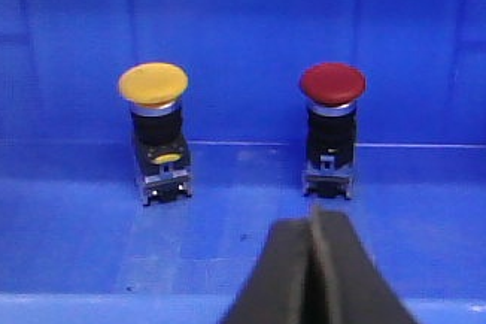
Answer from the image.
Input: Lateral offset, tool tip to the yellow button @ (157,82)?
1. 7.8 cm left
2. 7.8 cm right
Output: 1.
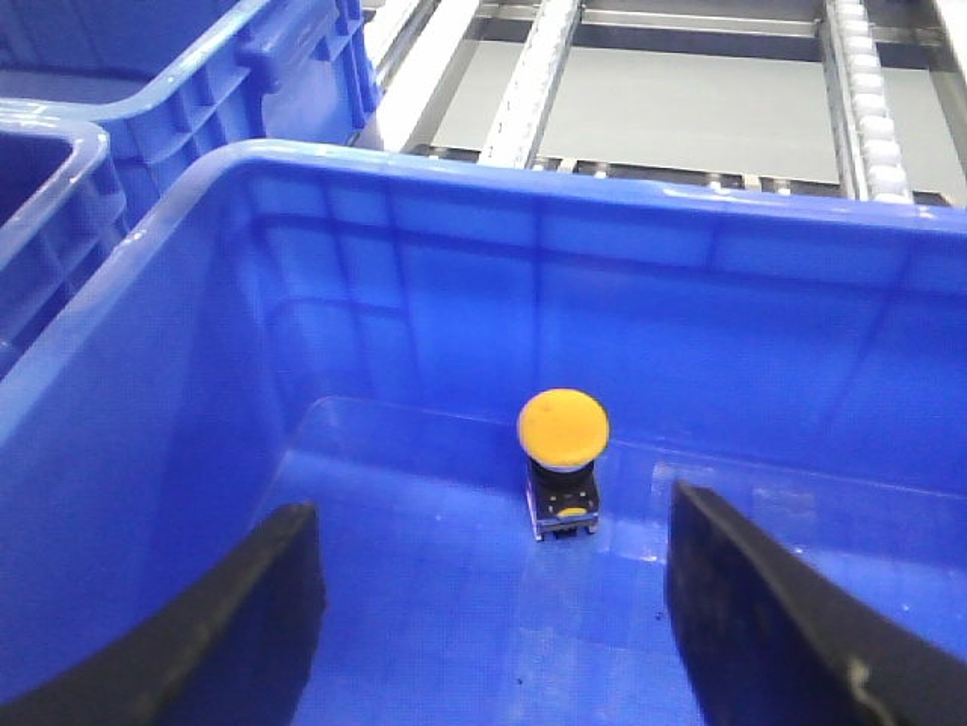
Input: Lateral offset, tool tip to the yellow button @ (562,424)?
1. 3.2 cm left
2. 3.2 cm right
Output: 2.
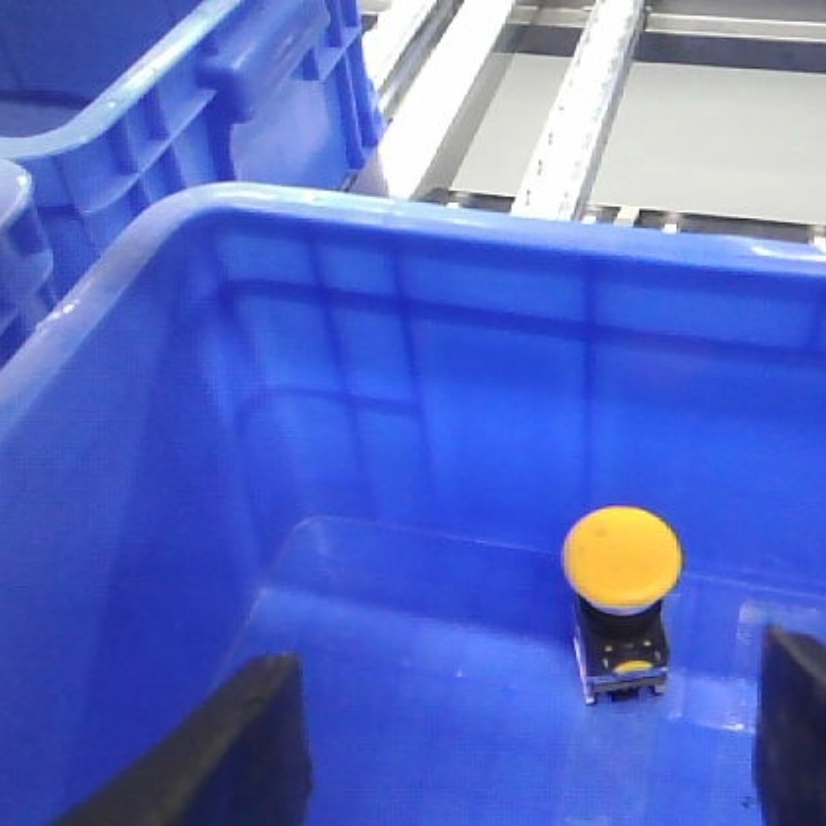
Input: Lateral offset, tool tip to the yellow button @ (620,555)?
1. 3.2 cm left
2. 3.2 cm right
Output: 2.
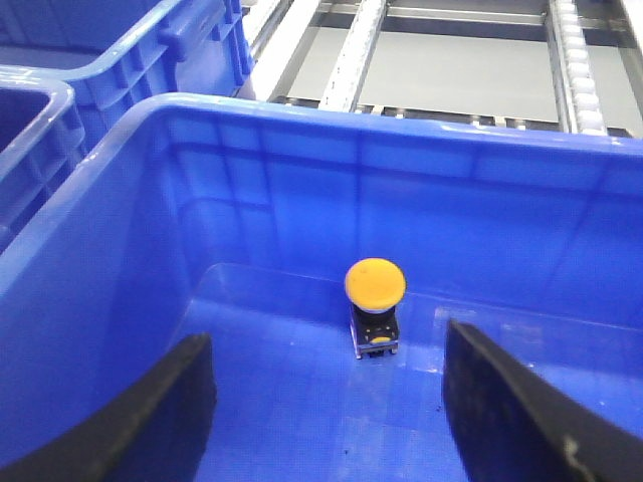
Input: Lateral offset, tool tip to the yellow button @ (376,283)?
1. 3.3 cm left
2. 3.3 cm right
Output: 2.
